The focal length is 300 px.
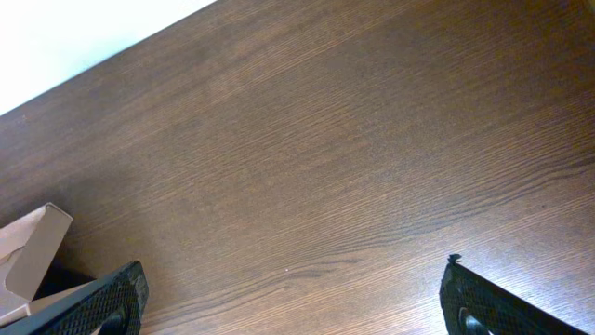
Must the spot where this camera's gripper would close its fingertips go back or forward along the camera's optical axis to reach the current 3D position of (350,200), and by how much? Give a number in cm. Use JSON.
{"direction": "forward", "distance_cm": 29.8}

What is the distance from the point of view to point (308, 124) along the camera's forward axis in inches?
16.21

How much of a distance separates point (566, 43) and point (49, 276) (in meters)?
0.78

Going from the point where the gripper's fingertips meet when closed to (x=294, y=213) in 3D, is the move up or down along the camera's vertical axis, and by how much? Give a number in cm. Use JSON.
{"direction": "down", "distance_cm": 2.8}

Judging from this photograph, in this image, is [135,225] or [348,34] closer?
[348,34]

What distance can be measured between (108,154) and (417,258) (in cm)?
46.8

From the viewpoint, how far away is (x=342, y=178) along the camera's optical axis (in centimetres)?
39.7

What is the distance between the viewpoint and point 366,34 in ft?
1.34

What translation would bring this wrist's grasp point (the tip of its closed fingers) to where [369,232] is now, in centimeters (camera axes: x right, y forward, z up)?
(9.6, 29.1, -4.9)

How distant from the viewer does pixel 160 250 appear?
432 millimetres

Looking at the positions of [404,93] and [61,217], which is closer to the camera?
[404,93]

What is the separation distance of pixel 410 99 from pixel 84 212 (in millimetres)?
504

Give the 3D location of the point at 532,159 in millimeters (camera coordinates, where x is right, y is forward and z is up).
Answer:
(287, 361, 8)

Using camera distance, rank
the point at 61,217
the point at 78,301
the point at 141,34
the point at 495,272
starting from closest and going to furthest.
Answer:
the point at 78,301 → the point at 495,272 → the point at 61,217 → the point at 141,34

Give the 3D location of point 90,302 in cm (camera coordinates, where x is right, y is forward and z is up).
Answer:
(-4.7, 6.9, -3.2)

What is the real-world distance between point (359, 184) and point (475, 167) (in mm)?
143

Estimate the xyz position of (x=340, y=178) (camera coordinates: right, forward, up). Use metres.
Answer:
(0.060, 0.398, -0.016)

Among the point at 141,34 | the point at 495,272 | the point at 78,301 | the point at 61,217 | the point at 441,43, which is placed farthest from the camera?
the point at 141,34

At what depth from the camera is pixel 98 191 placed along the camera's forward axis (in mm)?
458

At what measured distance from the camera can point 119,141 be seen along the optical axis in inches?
18.09

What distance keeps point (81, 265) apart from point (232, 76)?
1.196 feet

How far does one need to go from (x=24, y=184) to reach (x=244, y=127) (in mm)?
379

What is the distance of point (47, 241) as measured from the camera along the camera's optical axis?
1.289ft

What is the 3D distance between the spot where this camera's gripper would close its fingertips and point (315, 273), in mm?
316

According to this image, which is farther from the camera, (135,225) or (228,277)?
(135,225)

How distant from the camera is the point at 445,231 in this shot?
370 millimetres

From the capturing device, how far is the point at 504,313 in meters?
0.07
